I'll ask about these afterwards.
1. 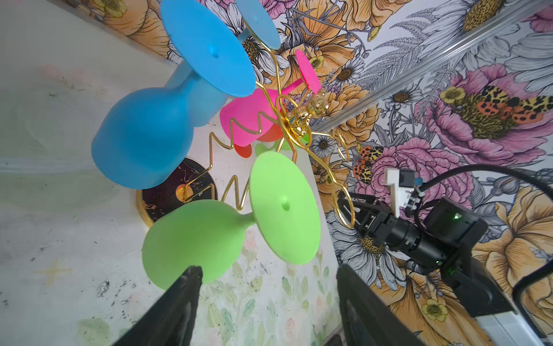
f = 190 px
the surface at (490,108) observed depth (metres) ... 0.613
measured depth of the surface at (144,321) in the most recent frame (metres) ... 0.063
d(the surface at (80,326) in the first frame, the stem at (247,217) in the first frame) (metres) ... 0.279
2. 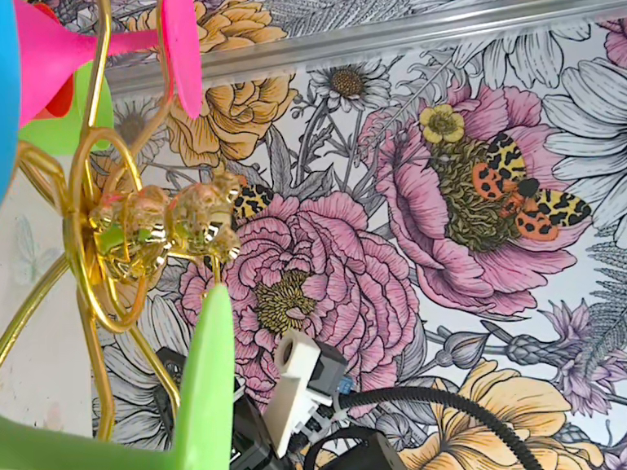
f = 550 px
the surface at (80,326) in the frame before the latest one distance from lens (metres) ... 0.245
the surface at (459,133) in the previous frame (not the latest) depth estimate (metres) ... 0.652
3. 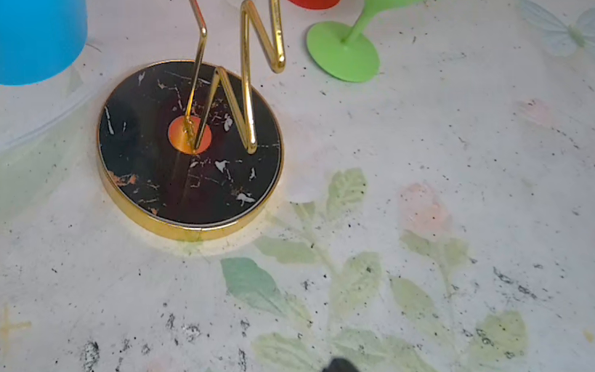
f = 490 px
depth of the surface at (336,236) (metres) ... 0.418
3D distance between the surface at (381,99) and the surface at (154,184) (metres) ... 0.242
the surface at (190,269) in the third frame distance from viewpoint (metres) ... 0.364
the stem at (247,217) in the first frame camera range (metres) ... 0.160
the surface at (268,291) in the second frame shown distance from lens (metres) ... 0.882
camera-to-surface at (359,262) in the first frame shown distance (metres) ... 0.795
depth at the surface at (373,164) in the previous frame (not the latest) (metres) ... 0.901
